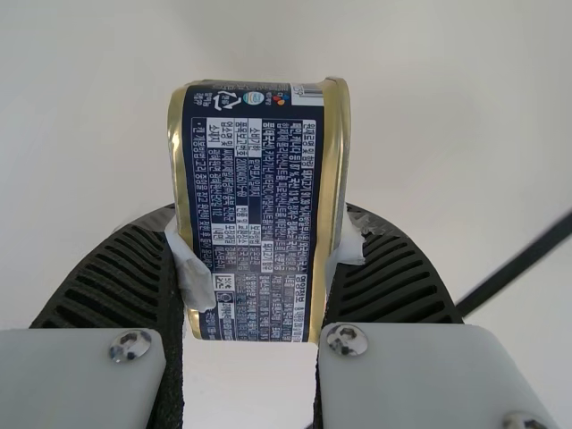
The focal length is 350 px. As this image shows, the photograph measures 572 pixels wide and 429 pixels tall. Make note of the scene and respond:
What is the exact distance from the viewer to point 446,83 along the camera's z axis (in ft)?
0.79

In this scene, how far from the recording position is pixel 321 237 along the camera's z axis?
98 millimetres

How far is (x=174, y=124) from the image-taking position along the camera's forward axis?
0.09 meters

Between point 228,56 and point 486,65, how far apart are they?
0.579 ft

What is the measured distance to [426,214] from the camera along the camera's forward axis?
0.27 metres

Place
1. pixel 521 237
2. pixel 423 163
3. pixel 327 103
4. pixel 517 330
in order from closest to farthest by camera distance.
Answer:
pixel 327 103 < pixel 423 163 < pixel 521 237 < pixel 517 330

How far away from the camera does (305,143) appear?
89mm

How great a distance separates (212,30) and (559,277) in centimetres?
34.6

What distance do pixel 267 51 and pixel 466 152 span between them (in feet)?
0.53

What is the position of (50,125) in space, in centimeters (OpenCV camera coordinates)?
(-14.6, -5.5, 21.5)

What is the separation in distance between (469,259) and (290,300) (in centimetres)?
23.7

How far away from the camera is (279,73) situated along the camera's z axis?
8.83 inches

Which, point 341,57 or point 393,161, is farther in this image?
point 393,161

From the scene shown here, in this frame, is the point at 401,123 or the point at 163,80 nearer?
the point at 163,80

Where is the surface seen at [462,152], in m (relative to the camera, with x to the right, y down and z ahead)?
(0.130, -0.046, 0.259)

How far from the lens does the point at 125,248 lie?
3.70 inches

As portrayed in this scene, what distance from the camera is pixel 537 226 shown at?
0.29m

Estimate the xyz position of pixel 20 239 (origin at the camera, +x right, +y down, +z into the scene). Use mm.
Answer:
(-179, 17, 233)

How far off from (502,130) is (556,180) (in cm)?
6.8

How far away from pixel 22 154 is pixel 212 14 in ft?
0.48

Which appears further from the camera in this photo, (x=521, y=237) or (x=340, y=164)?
(x=521, y=237)

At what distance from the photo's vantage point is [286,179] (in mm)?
92

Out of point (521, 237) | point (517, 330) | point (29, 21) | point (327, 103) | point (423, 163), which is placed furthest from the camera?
point (517, 330)
